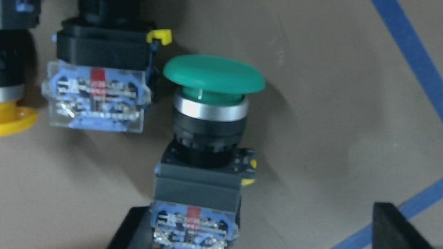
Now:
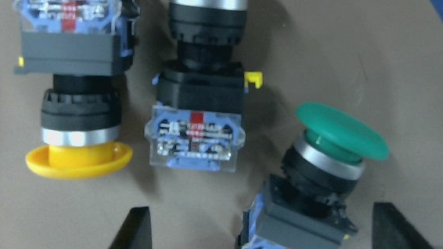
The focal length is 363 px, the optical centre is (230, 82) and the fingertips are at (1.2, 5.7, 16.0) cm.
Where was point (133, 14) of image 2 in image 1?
out of view
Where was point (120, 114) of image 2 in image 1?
[22, 75]
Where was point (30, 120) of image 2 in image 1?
out of view
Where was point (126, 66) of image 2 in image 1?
[28, 24]
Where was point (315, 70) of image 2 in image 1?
[234, 31]
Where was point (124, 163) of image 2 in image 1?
[27, 124]
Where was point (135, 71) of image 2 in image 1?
[42, 31]
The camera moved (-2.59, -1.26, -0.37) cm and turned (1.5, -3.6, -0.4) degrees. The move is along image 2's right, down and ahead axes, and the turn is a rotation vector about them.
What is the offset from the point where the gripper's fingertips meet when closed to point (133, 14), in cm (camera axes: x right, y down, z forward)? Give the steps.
In image 1: out of view, so can't triangulate
Depth: about 14.3 cm
Right of the camera = (x - centre x) * depth / focal length = (133 - 230) * 14.3 / 363 = -3.8 cm
Down from the camera = (y - centre y) * depth / focal length = (14 - 82) * 14.3 / 363 = -2.7 cm
Offset = (right, down, depth) - fingertips = (-3.8, -2.7, 14.3) - (1.2, 5.7, 16.0) = (-5.0, -8.4, -1.7) cm
If I closed now, would that point be between the fingertips? no
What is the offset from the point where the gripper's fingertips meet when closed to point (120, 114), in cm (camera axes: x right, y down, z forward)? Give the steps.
In image 1: (22, 75)
Lens distortion: small
Corrected for the turn = (22, 75) rotated by (-1.5, 3.6, 0.4) degrees = (51, 83)
Parallax in x = 51 - 120 = -69 px
Pixels from centre = 51 - 230 = -179 px
Depth = (focal length * move right - pixels from centre * move ahead) / parallax = (363 * (-2.59) - (-179) * (-0.37)) / (-69) = (-940.17 - 66.23) / (-69) = -1006.4 / (-69) = 14.6 cm
Right of the camera = (x - centre x) * depth / focal length = (120 - 230) * 14.6 / 363 = -4.4 cm
Down from the camera = (y - centre y) * depth / focal length = (114 - 82) * 14.6 / 363 = 1.3 cm
Offset = (right, down, depth) - fingertips = (-4.4, 1.3, 14.6) - (1.2, 5.7, 16.0) = (-5.6, -4.4, -1.4) cm
If I closed now, would that point be between the fingertips? no
